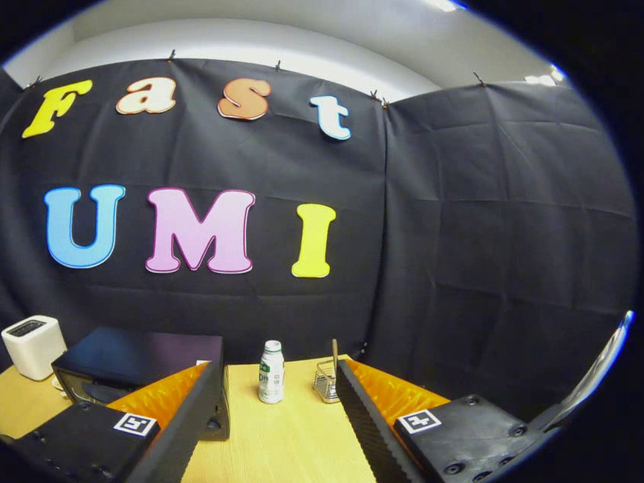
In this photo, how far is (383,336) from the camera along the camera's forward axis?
1077 millimetres

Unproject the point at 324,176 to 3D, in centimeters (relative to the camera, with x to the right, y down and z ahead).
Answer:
(1.6, -31.6, 104.0)

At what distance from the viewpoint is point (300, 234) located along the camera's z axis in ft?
3.210

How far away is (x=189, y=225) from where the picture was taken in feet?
2.522

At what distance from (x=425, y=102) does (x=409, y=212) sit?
0.707m

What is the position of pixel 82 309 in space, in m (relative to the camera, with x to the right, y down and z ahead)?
(-0.834, 0.260, 0.547)

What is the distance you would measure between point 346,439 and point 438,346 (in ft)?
2.244

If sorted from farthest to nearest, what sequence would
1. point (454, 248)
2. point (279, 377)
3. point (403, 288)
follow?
point (403, 288) > point (454, 248) > point (279, 377)

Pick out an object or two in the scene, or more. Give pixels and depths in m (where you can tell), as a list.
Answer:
- wooden table [281, 449]
- white toaster [33, 346]
- dark toaster oven [133, 361]: 0.303 m
- green label [270, 371]: 0.483 m

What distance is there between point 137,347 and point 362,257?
0.962 meters

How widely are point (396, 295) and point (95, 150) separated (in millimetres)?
1439

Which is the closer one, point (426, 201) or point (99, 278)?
point (99, 278)

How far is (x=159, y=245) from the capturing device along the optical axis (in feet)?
2.343

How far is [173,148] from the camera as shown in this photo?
73.6 cm

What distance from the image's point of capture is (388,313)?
1088 mm

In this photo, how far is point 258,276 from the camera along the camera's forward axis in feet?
2.920

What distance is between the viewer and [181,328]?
0.738 meters

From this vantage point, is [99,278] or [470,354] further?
[470,354]
